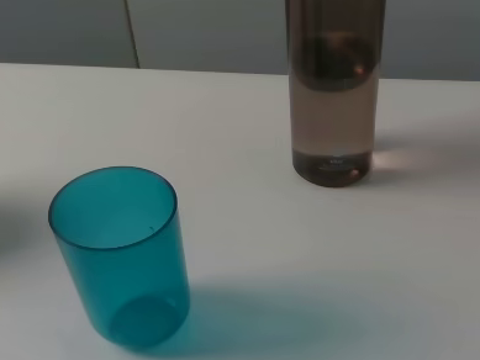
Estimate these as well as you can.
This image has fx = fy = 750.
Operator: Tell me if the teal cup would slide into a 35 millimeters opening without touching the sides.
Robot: No.
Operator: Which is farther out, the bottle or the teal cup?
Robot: The bottle.
